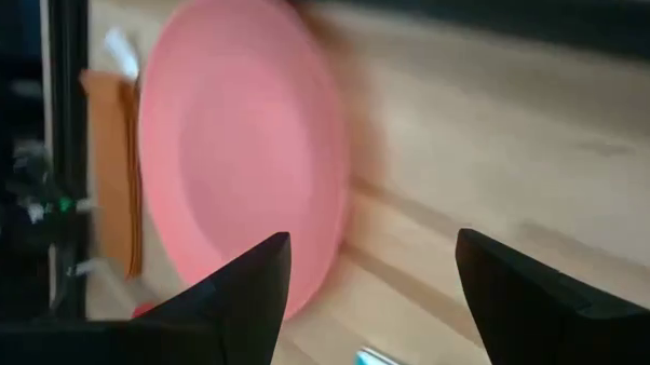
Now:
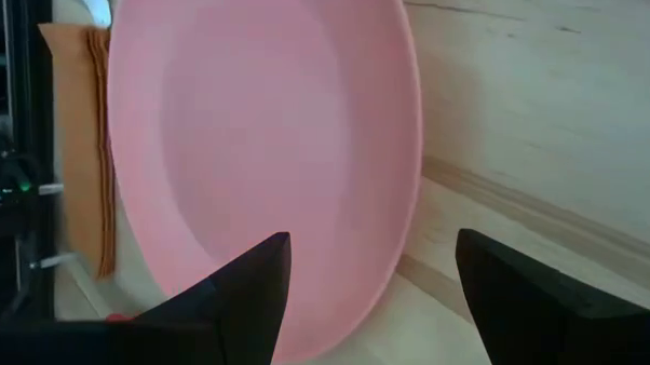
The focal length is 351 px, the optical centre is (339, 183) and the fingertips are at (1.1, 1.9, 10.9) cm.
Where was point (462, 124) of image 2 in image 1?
[374, 156]
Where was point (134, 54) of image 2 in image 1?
[161, 103]
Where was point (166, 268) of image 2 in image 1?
[188, 265]
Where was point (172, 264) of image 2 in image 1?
[192, 261]
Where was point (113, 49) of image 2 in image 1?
[144, 100]
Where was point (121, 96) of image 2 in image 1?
[151, 135]
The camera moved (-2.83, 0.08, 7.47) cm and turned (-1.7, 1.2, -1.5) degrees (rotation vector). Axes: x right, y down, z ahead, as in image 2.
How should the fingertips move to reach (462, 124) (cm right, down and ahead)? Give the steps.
Match in image 1: (374, 156)
Lens distortion: small
With the camera's turn undone = (374, 156) rotated by (1.7, -1.2, 1.5) degrees = (368, 146)
Parallax in x = 368 - 462 = -94 px
Pixels from centre = 368 - 339 = 29 px
Depth = (focal length * move right - pixels from centre * move ahead) / parallax = (351 * (-2.83) - 29 * 7.47) / (-94) = (-993.33 - 216.63) / (-94) = -1209.96 / (-94) = 12.9 cm
Right of the camera = (x - centre x) * depth / focal length = (462 - 339) * 12.9 / 351 = 4.5 cm
Down from the camera = (y - centre y) * depth / focal length = (124 - 183) * 12.9 / 351 = -2.2 cm
From the fingertips = (right, down, depth) - fingertips = (4.5, -2.2, 12.9) - (1.1, 1.9, 10.9) = (3.4, -4.1, 2.0) cm
If I closed now, would that point be between the fingertips? no
